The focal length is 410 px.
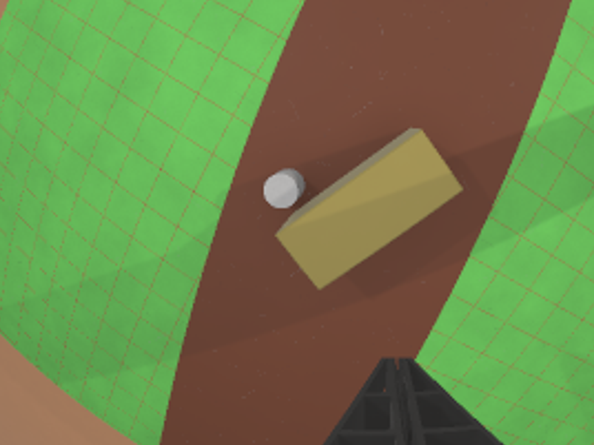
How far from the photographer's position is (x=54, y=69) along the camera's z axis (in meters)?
0.38

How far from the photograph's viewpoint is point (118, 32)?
0.35 metres

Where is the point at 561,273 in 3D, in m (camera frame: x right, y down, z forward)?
(0.251, 0.057, 0.337)

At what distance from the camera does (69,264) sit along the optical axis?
1.408ft

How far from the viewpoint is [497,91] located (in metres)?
0.31

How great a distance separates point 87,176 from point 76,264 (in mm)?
105

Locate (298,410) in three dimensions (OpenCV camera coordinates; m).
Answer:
(-0.005, 0.206, 0.421)

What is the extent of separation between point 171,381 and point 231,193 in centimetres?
23.9

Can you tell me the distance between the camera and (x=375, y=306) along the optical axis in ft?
1.23

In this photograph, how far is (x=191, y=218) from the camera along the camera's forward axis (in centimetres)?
38.5

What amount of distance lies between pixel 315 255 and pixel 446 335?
17.4cm

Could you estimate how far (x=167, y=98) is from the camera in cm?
36.2

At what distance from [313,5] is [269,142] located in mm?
126

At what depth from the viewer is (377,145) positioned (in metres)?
0.34
